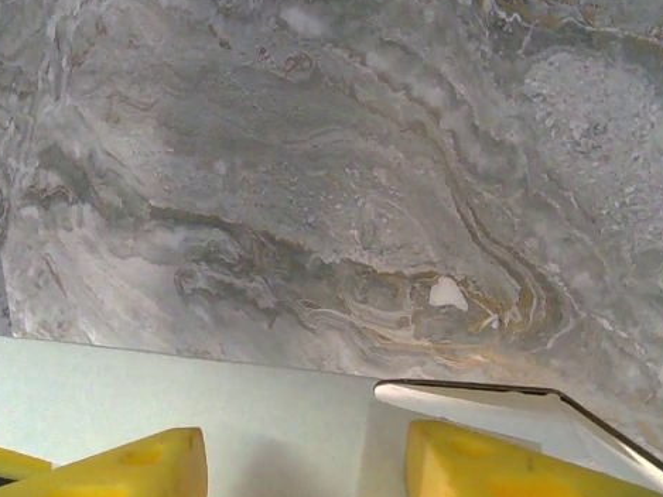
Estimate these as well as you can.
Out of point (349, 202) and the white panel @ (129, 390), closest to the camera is the white panel @ (129, 390).
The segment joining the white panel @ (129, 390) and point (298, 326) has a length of 24.7 centimetres.
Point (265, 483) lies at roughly 9.9 centimetres from the camera.
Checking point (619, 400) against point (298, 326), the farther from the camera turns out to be point (298, 326).
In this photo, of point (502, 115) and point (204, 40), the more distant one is point (204, 40).
